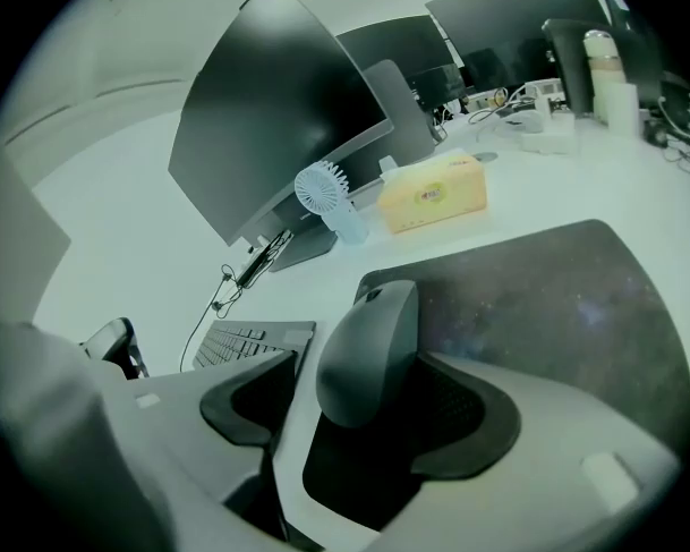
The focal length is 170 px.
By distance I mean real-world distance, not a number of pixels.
**Kindly provide the distance between point (451,255) and point (490,263). Roughly is fine. Tell me briefly.**
Point (451,255) and point (490,263) are 4 cm apart.

**Along the viewing direction, how far away is point (490,263)? Roughly is fine. Tell me briefly.**
Point (490,263) sits 11 cm from the camera.

**what depth is point (442,310) at
Roughly is fine. Tell me briefly.**
Looking through the camera, point (442,310) is about 12 cm away.

**Where along the depth axis is point (451,255), counting from the camera? Roughly is fine. Tell me briefly.**
By my estimate, point (451,255) is 14 cm from the camera.

**the depth at point (386,379)? Roughly is fine. Tell me briefly.**
From the lens, point (386,379) is about 9 cm away.

